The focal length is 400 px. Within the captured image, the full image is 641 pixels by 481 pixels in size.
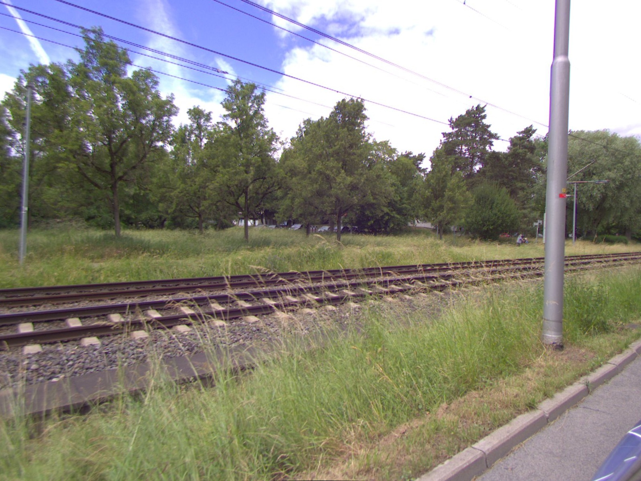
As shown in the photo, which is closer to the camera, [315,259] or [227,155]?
[315,259]

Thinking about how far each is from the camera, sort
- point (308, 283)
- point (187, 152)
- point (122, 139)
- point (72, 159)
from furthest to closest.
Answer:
point (187, 152)
point (122, 139)
point (72, 159)
point (308, 283)

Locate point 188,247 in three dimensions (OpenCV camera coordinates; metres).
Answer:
(-7.19, 0.35, 21.76)

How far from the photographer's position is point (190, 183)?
2750 cm

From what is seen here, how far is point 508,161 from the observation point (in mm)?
46182

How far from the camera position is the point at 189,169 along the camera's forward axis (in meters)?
27.9

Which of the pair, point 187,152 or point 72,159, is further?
point 187,152

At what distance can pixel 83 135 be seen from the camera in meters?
16.0

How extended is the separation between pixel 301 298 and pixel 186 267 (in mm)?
7521

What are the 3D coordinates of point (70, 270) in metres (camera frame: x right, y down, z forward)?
(-8.07, 0.92, 12.88)

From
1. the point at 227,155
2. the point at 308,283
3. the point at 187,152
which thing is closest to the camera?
the point at 308,283

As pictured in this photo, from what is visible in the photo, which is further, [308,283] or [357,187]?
[357,187]

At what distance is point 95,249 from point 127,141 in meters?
6.23

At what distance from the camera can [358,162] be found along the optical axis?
26.5 meters

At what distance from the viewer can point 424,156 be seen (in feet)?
259

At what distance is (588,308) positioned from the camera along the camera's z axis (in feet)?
19.7

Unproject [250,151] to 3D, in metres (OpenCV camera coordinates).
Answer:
(-3.93, -4.84, 22.53)

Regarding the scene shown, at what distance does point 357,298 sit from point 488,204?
40.7 metres

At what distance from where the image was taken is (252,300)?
8.85 m

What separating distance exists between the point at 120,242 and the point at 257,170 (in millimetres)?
8564

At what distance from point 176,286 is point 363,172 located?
747 inches

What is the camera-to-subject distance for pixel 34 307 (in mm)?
7707

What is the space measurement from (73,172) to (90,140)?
15.8 ft
